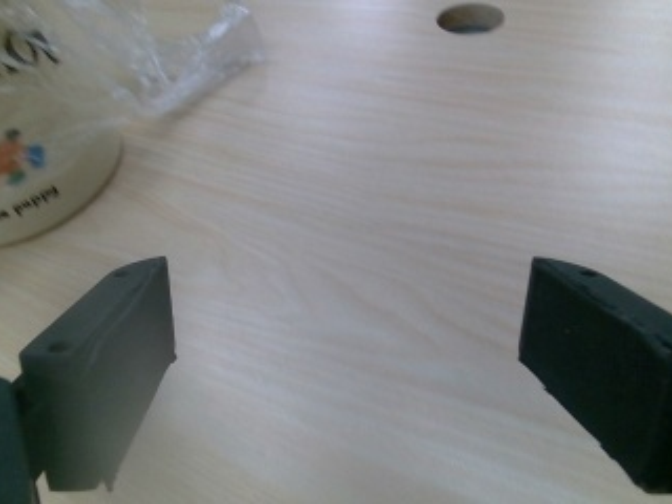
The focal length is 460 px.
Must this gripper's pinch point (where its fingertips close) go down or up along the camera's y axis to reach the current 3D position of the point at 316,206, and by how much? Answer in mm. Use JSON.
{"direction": "up", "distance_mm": 31}

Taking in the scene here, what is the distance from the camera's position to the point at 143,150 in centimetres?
29.7

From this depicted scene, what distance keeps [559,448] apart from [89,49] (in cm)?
29.3

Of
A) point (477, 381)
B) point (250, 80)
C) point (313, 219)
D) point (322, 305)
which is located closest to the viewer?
point (477, 381)

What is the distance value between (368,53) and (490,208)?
172 millimetres

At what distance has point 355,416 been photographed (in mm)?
180

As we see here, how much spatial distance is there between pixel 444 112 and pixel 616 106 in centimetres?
9.7

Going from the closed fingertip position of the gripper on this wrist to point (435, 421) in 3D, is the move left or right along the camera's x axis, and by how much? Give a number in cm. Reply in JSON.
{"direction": "right", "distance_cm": 3.6}

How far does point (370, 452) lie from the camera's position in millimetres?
171

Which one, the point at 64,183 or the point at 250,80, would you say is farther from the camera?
the point at 250,80

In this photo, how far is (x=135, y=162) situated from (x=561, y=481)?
28.1cm

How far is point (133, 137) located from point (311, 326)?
200 millimetres

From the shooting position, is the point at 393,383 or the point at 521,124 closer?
the point at 393,383

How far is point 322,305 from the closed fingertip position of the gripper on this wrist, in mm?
101

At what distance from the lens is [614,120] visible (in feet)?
0.883

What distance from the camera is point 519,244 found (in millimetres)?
223

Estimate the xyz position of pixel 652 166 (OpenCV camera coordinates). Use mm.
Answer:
(163, -44, 245)

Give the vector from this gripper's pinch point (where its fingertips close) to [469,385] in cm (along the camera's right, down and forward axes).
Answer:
(5.1, 4.6, 7.1)

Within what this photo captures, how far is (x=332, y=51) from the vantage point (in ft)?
1.146

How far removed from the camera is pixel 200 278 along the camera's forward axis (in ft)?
0.747

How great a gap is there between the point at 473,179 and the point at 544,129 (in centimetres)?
6.0

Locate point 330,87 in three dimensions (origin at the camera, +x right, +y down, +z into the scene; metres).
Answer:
(-0.004, -0.115, 0.319)

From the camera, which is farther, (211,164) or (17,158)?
(211,164)

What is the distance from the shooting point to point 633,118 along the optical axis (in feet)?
0.881

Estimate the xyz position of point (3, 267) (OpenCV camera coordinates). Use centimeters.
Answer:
(-18.8, 0.9, 24.5)

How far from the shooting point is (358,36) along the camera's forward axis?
0.358 meters

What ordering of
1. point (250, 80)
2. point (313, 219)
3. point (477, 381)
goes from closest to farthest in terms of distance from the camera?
1. point (477, 381)
2. point (313, 219)
3. point (250, 80)
